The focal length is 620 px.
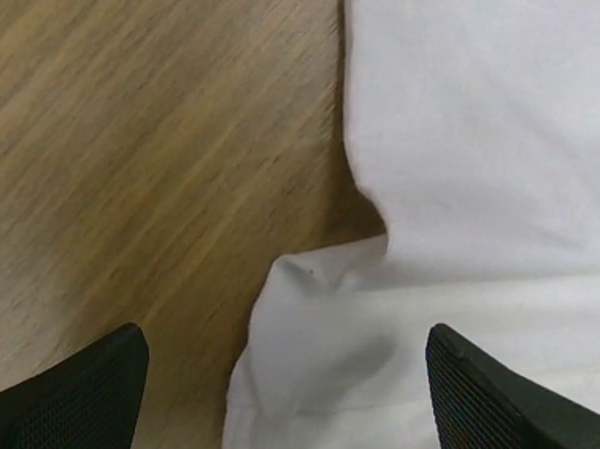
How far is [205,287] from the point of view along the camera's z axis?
0.160 m

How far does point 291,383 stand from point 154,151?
70 mm

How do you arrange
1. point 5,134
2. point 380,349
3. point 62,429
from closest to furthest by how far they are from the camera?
point 62,429 → point 5,134 → point 380,349

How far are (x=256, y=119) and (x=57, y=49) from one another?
0.048m

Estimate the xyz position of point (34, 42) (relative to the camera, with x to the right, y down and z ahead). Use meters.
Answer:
(-0.061, -0.042, 0.144)

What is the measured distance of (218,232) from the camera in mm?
159

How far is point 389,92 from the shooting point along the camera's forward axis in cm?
15.8

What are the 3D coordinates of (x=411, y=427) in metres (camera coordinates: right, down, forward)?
(0.032, 0.058, 0.173)

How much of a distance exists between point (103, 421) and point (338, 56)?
10.1cm

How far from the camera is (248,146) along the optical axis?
0.514 ft

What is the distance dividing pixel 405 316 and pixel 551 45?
0.268ft

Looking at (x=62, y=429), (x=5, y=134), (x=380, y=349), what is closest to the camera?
(x=62, y=429)

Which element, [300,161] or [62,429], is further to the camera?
[300,161]

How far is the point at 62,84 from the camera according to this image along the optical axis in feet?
0.482

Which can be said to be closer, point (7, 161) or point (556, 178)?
point (7, 161)

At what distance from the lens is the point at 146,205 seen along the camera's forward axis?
0.154 metres

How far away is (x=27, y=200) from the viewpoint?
14.9cm

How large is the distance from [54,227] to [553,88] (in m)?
0.133

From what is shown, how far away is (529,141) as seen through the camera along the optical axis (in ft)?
0.550

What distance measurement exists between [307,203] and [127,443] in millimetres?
72

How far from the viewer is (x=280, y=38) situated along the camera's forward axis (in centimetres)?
15.4

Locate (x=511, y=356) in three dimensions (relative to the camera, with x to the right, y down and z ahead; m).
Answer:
(0.061, 0.038, 0.176)
